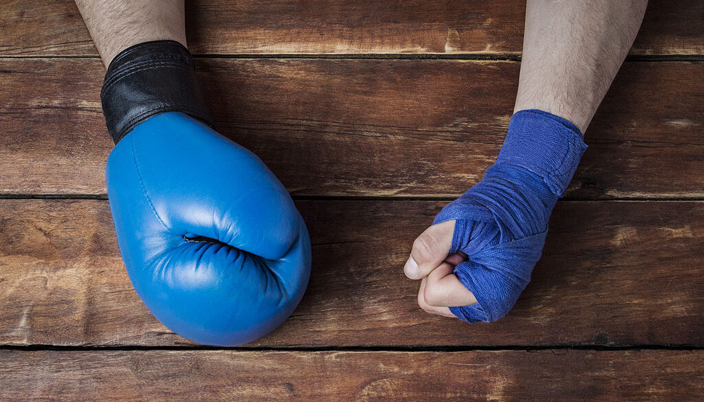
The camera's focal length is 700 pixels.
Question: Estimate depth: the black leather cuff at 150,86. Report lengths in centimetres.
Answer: Maybe 63.8 cm.

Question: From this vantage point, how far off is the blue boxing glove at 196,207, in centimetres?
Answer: Its depth is about 56.9 cm.

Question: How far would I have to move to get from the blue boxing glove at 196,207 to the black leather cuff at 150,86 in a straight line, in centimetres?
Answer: 14.1 cm

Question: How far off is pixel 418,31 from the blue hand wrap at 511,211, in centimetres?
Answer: Looks like 26.5 cm.

